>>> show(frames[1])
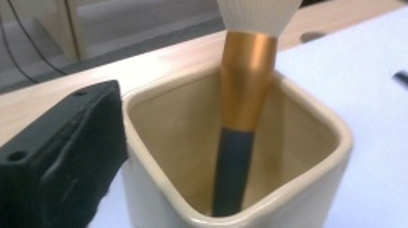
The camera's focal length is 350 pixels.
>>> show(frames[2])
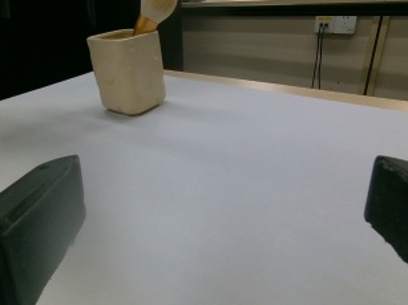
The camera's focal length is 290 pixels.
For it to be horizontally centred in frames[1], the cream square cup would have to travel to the left.
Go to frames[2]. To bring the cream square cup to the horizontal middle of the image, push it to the right.
